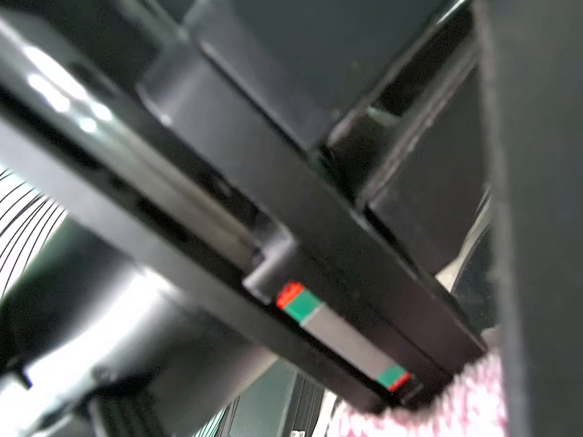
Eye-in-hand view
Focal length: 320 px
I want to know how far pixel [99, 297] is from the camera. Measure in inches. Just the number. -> 2.5
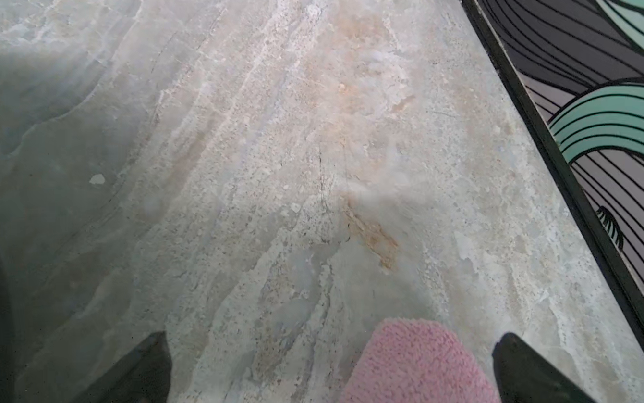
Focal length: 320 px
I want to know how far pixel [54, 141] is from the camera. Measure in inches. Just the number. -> 8.1
